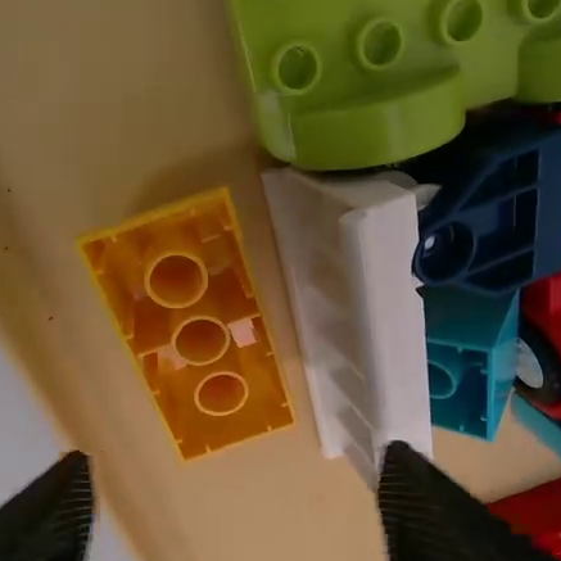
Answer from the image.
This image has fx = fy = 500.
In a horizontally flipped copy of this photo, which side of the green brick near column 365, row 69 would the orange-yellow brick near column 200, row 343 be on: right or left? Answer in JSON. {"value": "right"}
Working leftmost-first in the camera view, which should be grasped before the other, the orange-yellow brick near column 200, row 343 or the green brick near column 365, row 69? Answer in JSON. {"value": "the orange-yellow brick"}
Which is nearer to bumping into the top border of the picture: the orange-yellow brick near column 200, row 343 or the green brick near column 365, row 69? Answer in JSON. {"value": "the green brick"}
